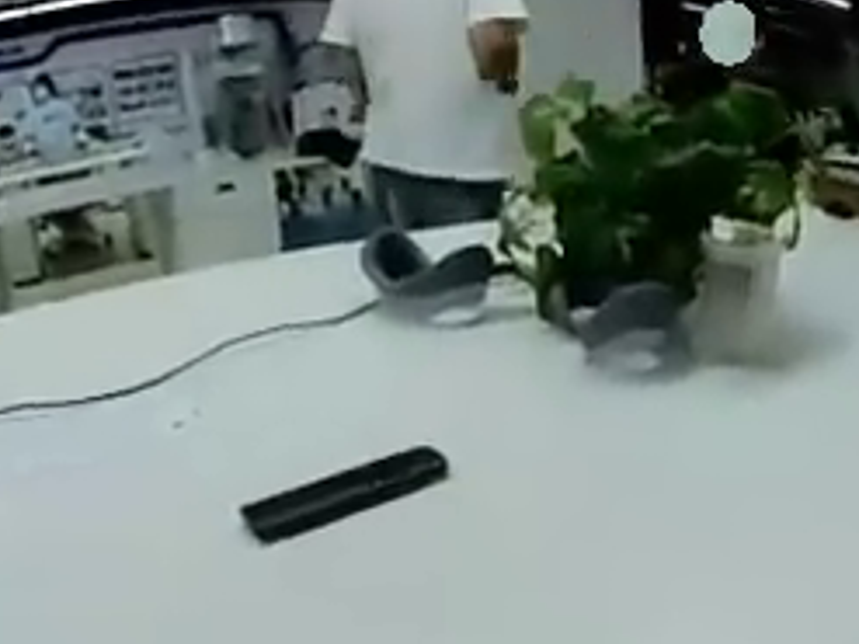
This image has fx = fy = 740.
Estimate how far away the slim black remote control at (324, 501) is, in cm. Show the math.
True size ≈ 14.6 cm
Endpoints: (249, 528), (443, 460)
Size in pixels = sqrt((443 - 249)^2 + (528 - 460)^2) = 206 px
Depth = focal length * true size / size in pixels = 740 * 14.6 / 206 = 52.4 cm
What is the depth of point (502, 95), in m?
1.607
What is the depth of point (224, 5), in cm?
453.7
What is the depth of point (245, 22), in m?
4.313
